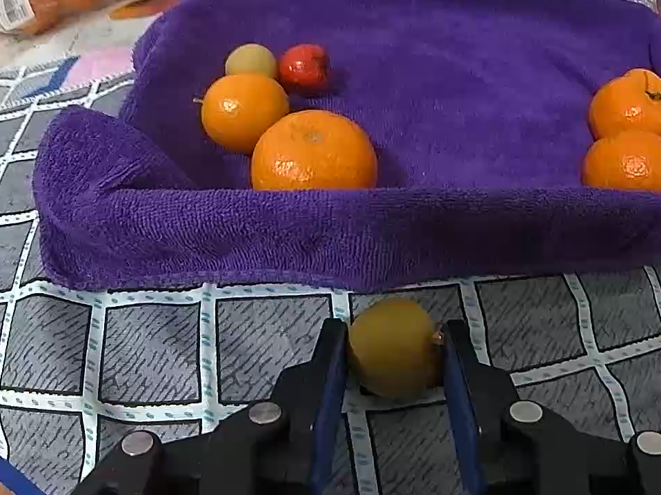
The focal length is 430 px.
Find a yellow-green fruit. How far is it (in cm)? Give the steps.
Pixel: (393, 342)
Opposite edges: (350, 361), (436, 337)
Size in the image = sqrt((436 - 350)^2 + (361 - 337)^2) = 89 px
Actual size: about 2.3 cm
Depth = focal length * actual size / size in the image = 430 * 2.3 / 89 = 11.1 cm
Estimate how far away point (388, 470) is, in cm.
10.3
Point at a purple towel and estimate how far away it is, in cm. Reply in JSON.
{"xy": [470, 71], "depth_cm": 21.4}
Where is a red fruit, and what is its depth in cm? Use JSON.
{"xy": [305, 65], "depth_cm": 17.0}
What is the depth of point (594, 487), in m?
0.063
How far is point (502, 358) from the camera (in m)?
0.128
